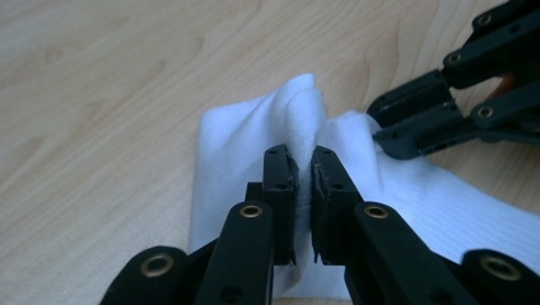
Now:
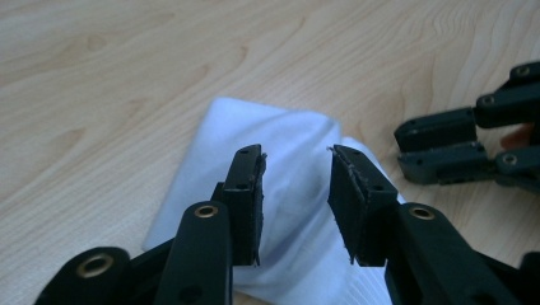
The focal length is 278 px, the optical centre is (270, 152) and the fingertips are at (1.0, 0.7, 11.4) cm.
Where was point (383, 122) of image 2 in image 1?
[347, 91]
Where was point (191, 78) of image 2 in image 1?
[148, 75]
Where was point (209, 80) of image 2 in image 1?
[166, 75]
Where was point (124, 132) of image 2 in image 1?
[82, 135]
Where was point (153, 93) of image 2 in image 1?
[111, 94]
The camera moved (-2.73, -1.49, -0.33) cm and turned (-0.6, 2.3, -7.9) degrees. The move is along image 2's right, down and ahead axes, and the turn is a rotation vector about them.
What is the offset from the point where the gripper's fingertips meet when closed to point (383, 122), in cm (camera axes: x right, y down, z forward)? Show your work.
In image 1: (347, 91)
Lens distortion: small
With the camera's turn undone = (347, 91) rotated by (0.6, -2.3, 7.9) degrees = (343, 99)
Disparity in x = 343 − 383 = -40 px
Pixels from centre = 343 − 270 = 73 px
Depth = (focal length × move right − pixels from centre × move ahead) ÷ disparity = (278 × (-2.73) − 73 × (-0.33)) ÷ (-40) = (-758.94 − (-24.09)) ÷ (-40) = -734.85 ÷ (-40) = 18.4 cm
Right of the camera = (x − centre x) × depth ÷ focal length = (383 − 270) × 18.4 ÷ 278 = 7.5 cm
Down from the camera = (y − centre y) × depth ÷ focal length = (122 − 152) × 18.4 ÷ 278 = -2.0 cm
From the fingertips = (right, down, depth) − fingertips = (7.5, -2.0, 18.4) − (1.0, 0.7, 11.4) = (6.5, -2.7, 7.0) cm
Between the fingers? no
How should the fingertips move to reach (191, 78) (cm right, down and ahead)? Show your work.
In image 1: (148, 75)
Lens distortion: small
With the camera's turn undone = (148, 75) rotated by (0.6, -2.3, 7.9) degrees = (146, 53)
Disparity in x = 146 − 191 = -45 px
Pixels from centre = 146 − 270 = -124 px
Depth = (focal length × move right − pixels from centre × move ahead) ÷ disparity = (278 × (-2.73) − (-124) × (-0.33)) ÷ (-45) = (-758.94 − 40.92) ÷ (-45) = -799.86 ÷ (-45) = 17.8 cm
Right of the camera = (x − centre x) × depth ÷ focal length = (191 − 270) × 17.8 ÷ 278 = -5.1 cm
Down from the camera = (y − centre y) × depth ÷ focal length = (78 − 152) × 17.8 ÷ 278 = -4.7 cm
From the fingertips = (right, down, depth) − fingertips = (-5.1, -4.7, 17.8) − (1.0, 0.7, 11.4) = (-6.1, -5.4, 6.4) cm
Between the fingers? no
